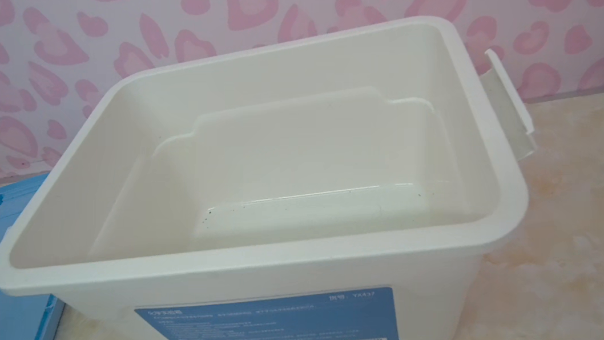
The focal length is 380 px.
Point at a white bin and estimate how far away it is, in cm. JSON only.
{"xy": [276, 200], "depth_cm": 46.8}
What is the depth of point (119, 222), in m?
0.344
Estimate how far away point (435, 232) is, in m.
0.188
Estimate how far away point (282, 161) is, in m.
0.435
